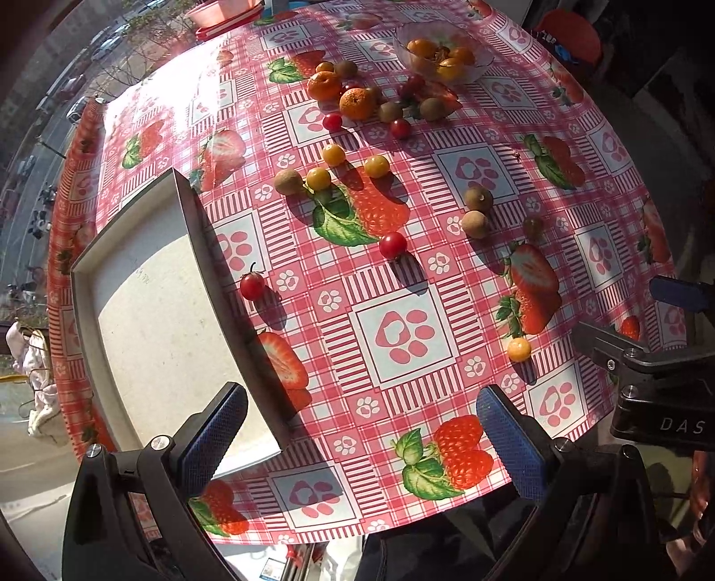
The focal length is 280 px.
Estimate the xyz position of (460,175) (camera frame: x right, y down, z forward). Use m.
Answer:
(0.098, -0.126, 0.236)

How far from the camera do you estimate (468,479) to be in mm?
204

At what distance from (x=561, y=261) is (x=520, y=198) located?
0.077 meters

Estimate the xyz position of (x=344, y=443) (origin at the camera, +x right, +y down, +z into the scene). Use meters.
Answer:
(-0.013, 0.119, 0.216)

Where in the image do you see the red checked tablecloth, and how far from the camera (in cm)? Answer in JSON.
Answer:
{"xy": [393, 330], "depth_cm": 22.4}

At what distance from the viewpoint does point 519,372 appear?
217mm

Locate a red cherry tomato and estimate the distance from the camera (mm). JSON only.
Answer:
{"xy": [252, 286], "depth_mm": 213}

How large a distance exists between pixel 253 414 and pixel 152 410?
0.129 metres

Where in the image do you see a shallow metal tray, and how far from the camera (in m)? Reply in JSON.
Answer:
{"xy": [192, 215], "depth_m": 0.219}

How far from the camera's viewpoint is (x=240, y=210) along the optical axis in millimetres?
240

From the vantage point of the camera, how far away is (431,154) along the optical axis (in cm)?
23.9

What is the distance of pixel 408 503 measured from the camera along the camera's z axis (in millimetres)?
203

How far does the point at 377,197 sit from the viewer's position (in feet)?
0.776

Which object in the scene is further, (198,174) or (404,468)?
(198,174)

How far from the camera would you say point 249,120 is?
25.2 centimetres

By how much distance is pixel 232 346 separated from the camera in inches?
7.63

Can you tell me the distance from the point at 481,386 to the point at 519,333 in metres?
0.060

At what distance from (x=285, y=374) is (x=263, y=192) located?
0.562 ft

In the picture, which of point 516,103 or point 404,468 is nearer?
point 404,468

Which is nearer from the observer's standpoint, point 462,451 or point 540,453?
point 540,453

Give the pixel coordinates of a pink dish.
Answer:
[219, 11]
